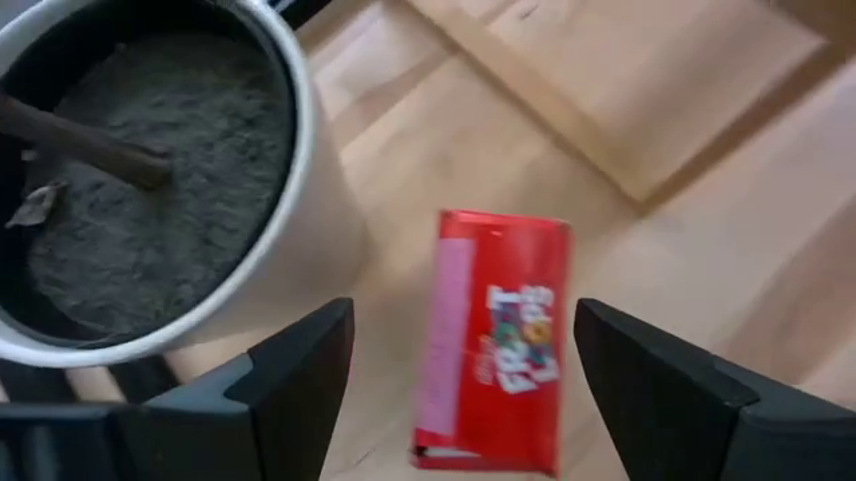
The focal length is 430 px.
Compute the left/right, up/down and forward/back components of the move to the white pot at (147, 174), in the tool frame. left 3.7 in; up 1.2 in; forward 1.2 in
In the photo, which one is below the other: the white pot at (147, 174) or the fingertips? the fingertips
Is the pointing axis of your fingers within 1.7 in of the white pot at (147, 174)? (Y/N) N
